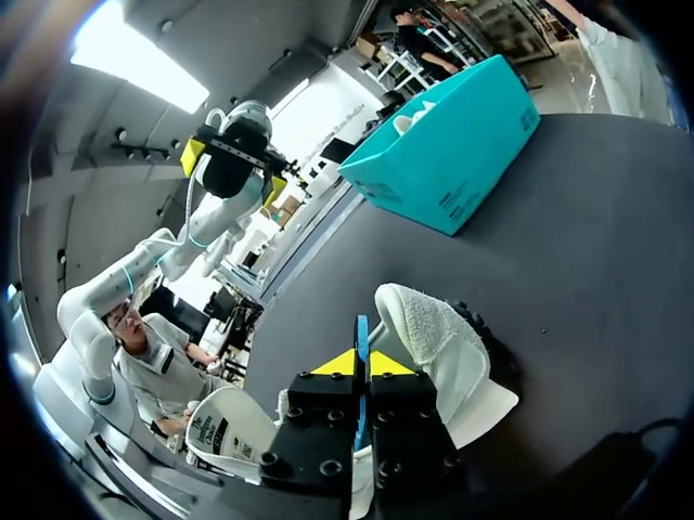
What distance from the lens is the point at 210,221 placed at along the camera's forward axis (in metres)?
0.451

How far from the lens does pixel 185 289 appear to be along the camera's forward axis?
4.163 meters

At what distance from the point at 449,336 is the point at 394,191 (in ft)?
0.855

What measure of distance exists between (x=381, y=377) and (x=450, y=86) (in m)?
0.522

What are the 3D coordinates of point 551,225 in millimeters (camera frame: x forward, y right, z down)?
(167, 185, -40)

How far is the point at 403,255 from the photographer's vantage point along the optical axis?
345 millimetres

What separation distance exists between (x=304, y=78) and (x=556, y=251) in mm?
5176

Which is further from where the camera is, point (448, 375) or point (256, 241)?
point (256, 241)

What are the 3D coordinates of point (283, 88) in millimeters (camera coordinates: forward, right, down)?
(3341, -1630, -3602)

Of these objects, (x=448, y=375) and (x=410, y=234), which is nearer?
(x=448, y=375)

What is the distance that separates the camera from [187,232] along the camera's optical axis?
41.2 centimetres

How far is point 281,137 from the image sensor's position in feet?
12.376

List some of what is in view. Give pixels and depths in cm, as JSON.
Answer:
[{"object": "heel collar", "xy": [434, 337], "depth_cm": 8.9}]

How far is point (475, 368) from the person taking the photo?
9.1cm

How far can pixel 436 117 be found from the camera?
214 mm

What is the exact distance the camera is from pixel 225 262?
1786 millimetres

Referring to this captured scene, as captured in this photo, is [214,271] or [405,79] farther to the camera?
[405,79]

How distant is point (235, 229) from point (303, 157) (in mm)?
3036
